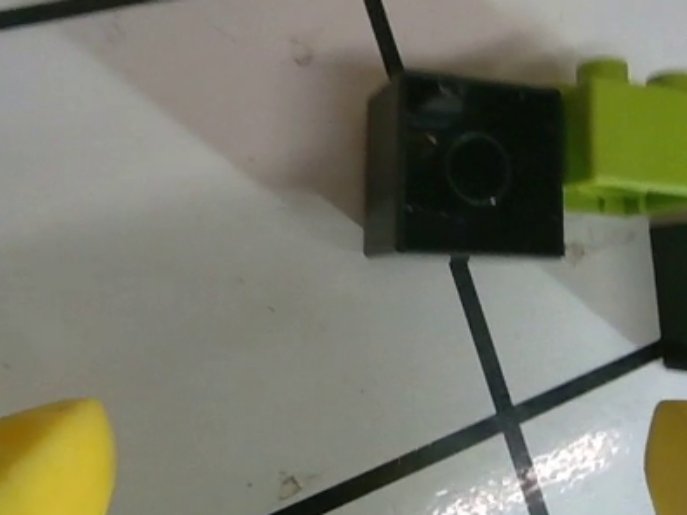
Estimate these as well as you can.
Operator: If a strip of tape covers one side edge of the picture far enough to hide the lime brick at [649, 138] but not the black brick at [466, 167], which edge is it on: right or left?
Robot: Right
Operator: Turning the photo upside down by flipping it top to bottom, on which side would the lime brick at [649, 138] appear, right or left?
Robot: Right
